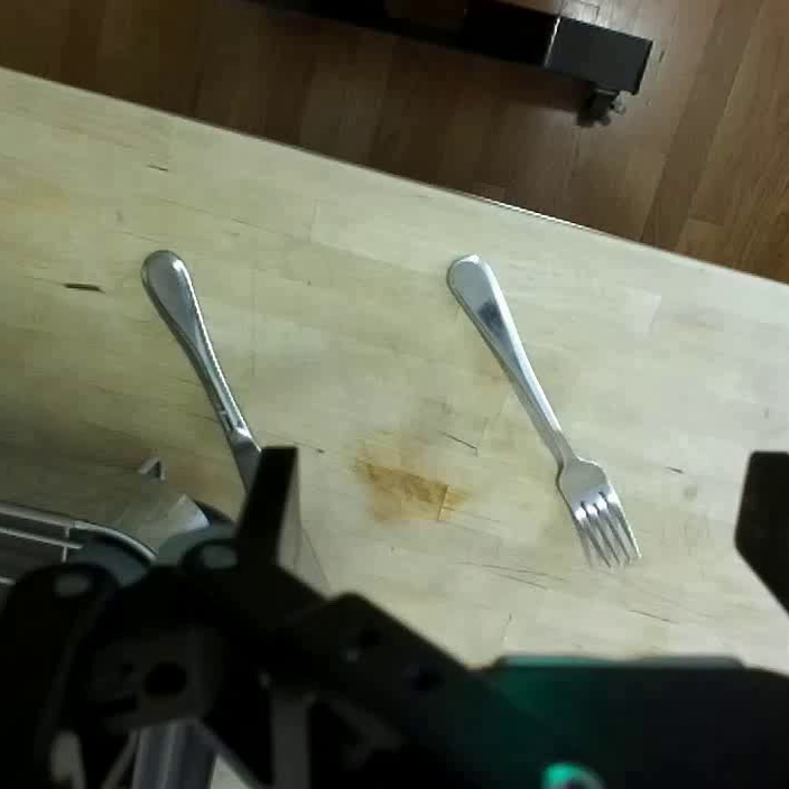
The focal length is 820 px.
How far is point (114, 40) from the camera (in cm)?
127.7
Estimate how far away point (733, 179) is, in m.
1.250
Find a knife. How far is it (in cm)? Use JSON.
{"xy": [204, 353], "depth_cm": 47.2}
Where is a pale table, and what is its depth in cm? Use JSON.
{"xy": [10, 328], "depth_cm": 48.2}
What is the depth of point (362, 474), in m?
0.486
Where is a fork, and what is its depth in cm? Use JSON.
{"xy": [538, 410], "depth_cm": 46.8}
